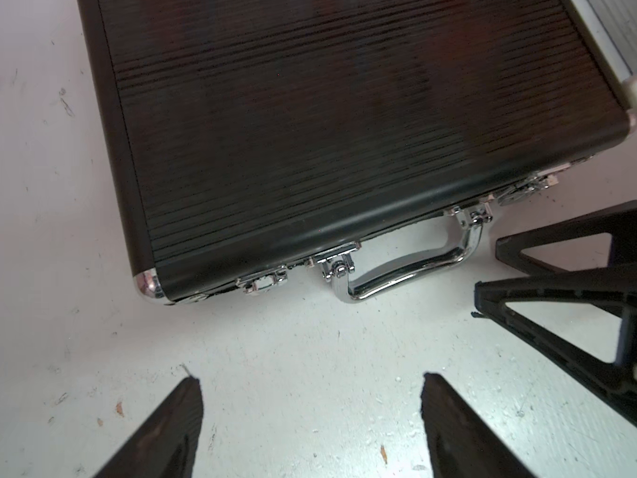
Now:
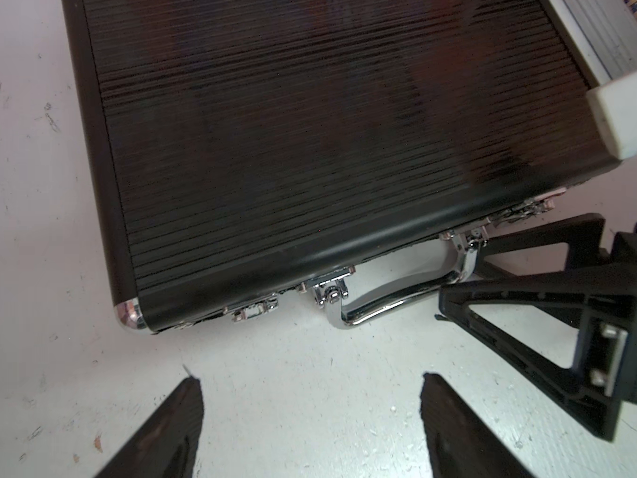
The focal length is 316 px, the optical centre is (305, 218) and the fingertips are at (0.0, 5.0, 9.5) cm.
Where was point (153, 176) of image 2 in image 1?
[167, 154]
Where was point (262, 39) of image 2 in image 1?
[268, 19]
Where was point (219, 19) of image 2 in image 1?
[226, 0]
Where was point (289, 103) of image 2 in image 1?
[295, 82]
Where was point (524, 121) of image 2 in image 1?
[532, 96]
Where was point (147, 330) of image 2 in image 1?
[165, 299]
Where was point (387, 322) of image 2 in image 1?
[392, 297]
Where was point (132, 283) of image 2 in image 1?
[150, 255]
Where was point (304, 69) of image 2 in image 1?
[309, 49]
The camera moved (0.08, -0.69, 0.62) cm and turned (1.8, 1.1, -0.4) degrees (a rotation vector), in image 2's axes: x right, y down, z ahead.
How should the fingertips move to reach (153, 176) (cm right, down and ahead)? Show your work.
Match in image 1: (167, 154)
Lens distortion: small, but non-square pixels can throw off triangulation
Depth ~ 15.6 cm
Right of the camera ~ -7.5 cm
Down from the camera ~ -1.9 cm
Offset = (right, down, depth) - fingertips = (-7.5, -1.9, 15.6) - (0.0, 5.0, 9.5) = (-7.5, -6.9, 6.1) cm
Between the fingers? no
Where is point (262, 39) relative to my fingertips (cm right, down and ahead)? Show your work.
Match in image 1: (268, 19)
Lens distortion: small
With the camera's turn undone = (268, 19) rotated by (-1.8, -1.1, 0.4) degrees = (264, 32)
Disparity in y = 32 - 39 = -7 px, too small to triangulate
Depth ~ 18.3 cm
Right of the camera ~ -2.5 cm
Down from the camera ~ -9.7 cm
Offset = (right, down, depth) - fingertips = (-2.5, -9.7, 18.3) - (0.0, 5.0, 9.5) = (-2.5, -14.7, 8.8) cm
Between the fingers? no
